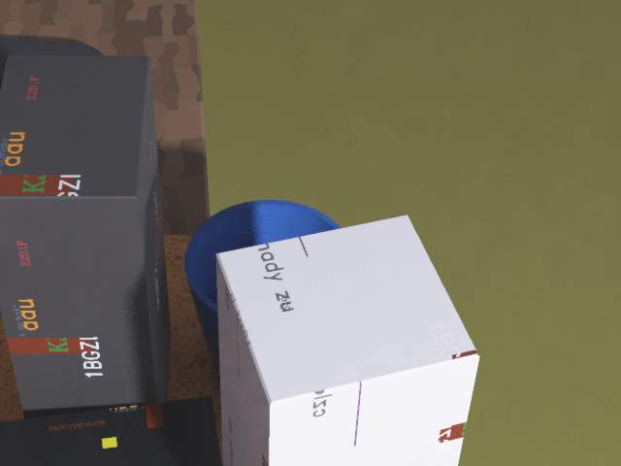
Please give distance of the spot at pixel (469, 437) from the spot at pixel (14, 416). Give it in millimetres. 930
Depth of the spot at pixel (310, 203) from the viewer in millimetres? 1731
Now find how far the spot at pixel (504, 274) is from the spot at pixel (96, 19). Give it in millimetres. 925
